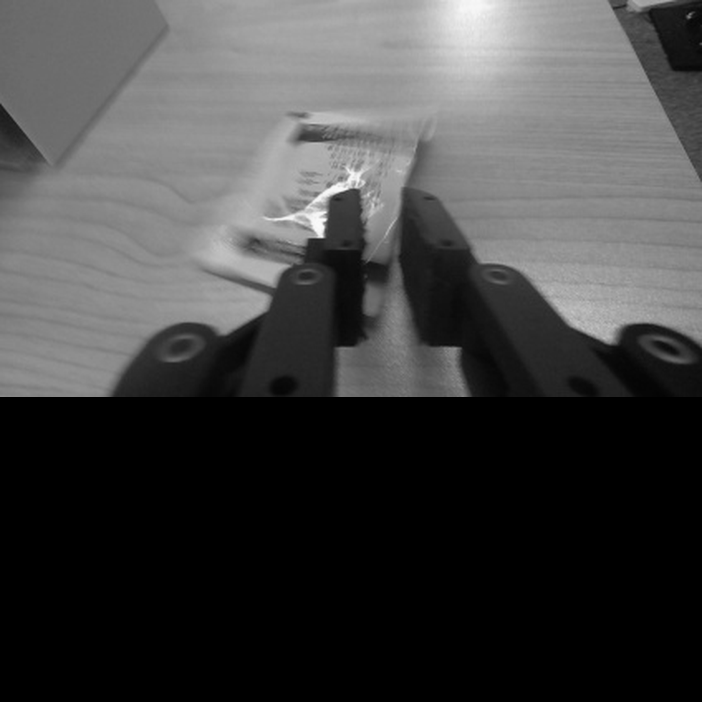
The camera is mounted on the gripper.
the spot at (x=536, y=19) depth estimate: 0.191 metres.
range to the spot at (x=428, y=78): 0.176 metres.
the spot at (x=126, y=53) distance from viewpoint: 0.211 metres.
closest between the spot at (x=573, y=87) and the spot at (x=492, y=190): The spot at (x=492, y=190).
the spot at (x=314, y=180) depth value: 0.141 metres.
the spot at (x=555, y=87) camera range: 0.163 metres.
